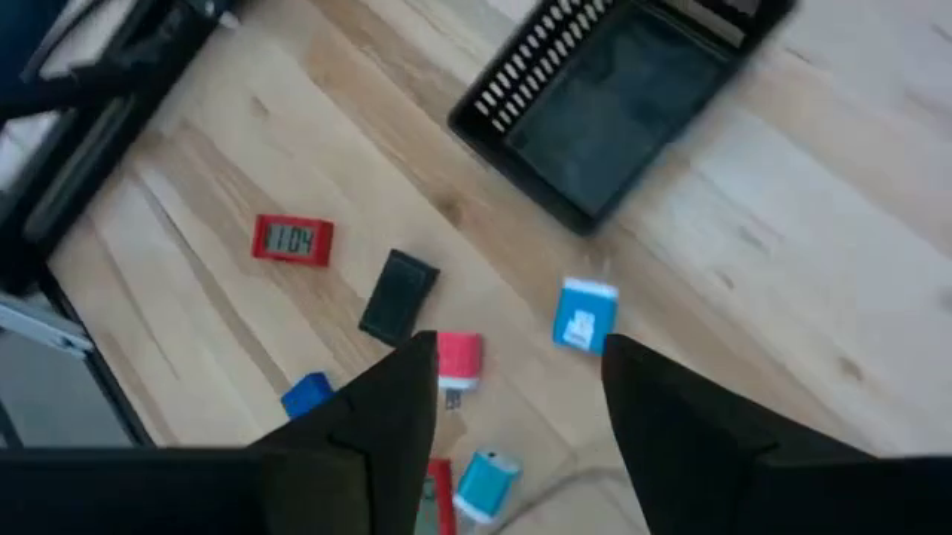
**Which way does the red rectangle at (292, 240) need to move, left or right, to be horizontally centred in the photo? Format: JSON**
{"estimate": "right"}

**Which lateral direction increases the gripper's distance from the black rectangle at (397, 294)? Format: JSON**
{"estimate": "right"}

